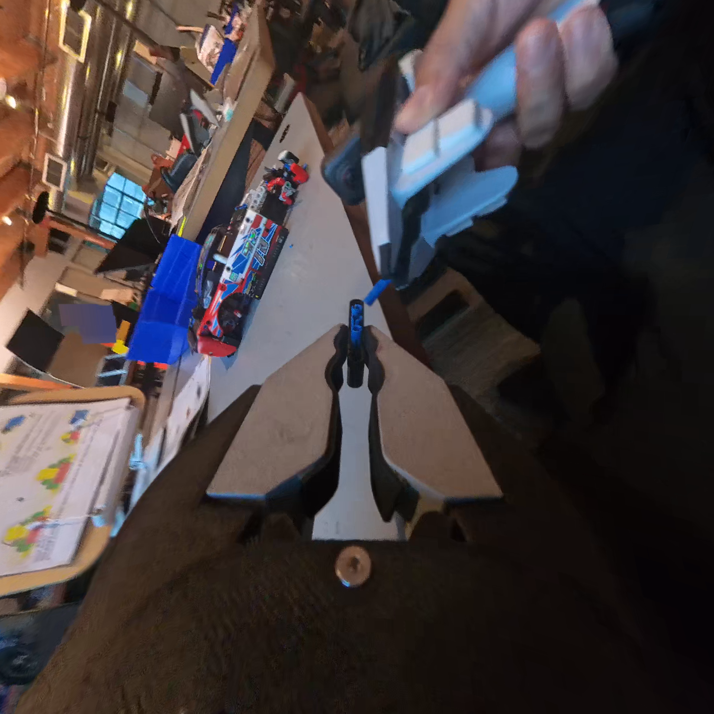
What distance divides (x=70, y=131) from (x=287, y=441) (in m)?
7.374

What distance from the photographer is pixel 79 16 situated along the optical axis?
4078mm

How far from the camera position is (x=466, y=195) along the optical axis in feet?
0.509

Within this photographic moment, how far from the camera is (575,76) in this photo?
5.21 inches

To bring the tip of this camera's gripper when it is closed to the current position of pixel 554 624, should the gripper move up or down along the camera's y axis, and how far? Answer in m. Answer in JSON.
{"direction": "down", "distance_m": 0.054}

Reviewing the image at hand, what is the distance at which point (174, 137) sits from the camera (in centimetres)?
492.5

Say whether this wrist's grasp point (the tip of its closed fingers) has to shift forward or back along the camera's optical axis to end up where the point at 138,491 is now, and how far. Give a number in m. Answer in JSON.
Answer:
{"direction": "forward", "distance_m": 0.469}

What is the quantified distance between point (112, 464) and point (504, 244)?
66.0cm

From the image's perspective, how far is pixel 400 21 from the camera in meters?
0.826

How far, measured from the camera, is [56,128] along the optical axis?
4669 millimetres

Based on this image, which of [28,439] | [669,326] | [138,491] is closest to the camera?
[669,326]

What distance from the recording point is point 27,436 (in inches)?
20.79

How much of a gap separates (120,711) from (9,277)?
7452 millimetres

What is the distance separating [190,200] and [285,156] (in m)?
0.484

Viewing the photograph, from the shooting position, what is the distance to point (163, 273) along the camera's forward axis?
75.2 cm

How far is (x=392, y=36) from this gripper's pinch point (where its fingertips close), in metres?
1.123

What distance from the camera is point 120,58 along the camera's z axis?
14.769 ft

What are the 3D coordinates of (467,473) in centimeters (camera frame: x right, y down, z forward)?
(2.5, 2.7, 6.9)

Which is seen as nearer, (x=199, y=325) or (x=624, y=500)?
(x=624, y=500)

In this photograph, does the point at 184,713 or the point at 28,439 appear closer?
the point at 184,713

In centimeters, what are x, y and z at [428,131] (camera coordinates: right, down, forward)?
(3.2, -10.2, 13.6)

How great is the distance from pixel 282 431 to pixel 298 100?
68.3 centimetres

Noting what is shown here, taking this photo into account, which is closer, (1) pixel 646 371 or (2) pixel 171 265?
(1) pixel 646 371

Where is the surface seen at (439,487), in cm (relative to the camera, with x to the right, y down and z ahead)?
(1.8, 2.9, 6.6)

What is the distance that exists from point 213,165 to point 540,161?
2.133ft

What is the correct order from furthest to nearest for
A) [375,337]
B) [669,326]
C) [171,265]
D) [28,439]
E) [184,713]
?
[171,265], [28,439], [669,326], [375,337], [184,713]

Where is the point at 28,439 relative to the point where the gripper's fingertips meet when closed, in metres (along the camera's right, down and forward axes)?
(-0.576, 0.159, 0.373)
